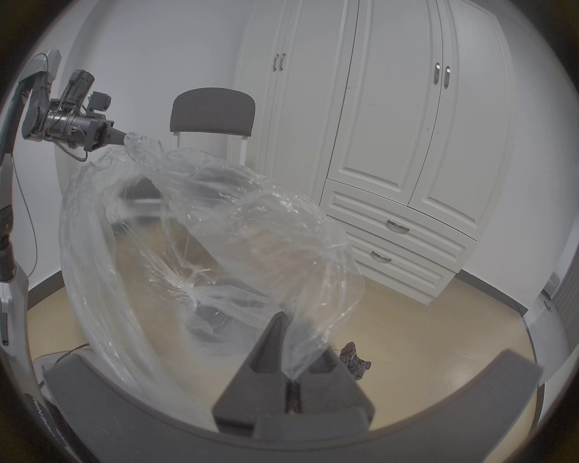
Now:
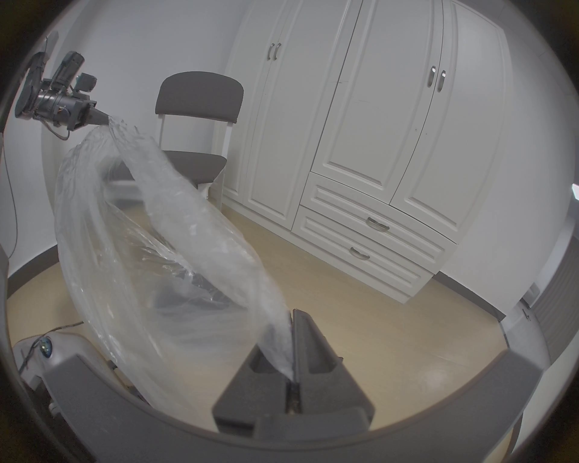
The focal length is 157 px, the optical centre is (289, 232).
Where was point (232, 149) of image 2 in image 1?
[248, 162]
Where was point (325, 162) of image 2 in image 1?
[340, 168]
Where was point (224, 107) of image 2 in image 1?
[237, 122]
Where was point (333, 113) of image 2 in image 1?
[344, 119]
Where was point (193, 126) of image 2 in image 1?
[206, 141]
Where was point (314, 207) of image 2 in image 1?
[333, 213]
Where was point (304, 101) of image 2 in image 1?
[315, 110]
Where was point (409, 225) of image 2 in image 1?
[428, 226]
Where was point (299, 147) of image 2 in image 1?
[314, 155]
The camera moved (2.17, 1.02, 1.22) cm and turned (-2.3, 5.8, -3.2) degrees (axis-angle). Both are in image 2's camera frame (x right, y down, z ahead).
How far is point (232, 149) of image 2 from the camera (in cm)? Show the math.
In image 1: (248, 162)
Lens distortion: too large to triangulate
Estimated depth ≈ 91.5 cm
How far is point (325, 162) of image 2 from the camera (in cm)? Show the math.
In image 1: (340, 168)
Lens distortion: small
With the camera's turn undone = (340, 168) rotated by (2.3, -5.8, 3.2) degrees = (327, 165)
Parallax in y = 165 − 162 = 3 px, too small to triangulate
Estimated depth ≈ 68.5 cm
